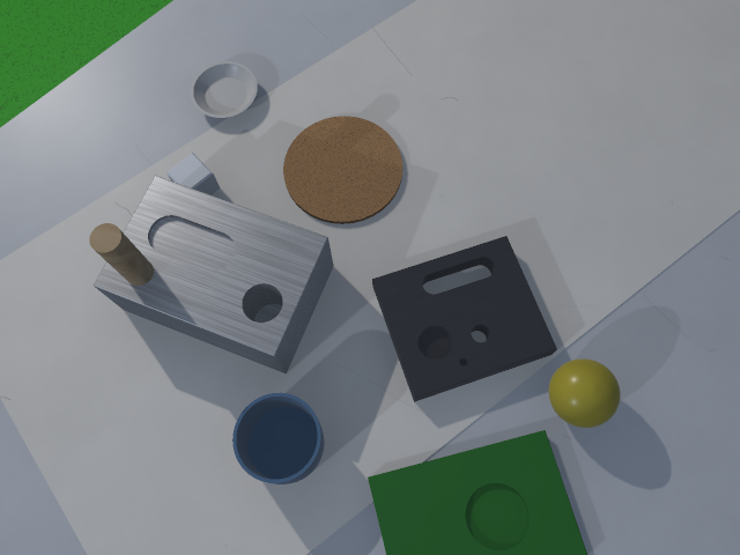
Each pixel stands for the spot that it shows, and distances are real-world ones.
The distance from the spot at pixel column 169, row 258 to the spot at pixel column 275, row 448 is 13.8 centimeters.
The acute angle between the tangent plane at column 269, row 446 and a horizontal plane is 0°.
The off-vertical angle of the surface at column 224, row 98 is 90°.
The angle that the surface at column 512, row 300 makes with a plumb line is 90°.
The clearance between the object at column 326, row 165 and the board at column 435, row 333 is 5.0 centimeters.
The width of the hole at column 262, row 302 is 2.5 centimeters.
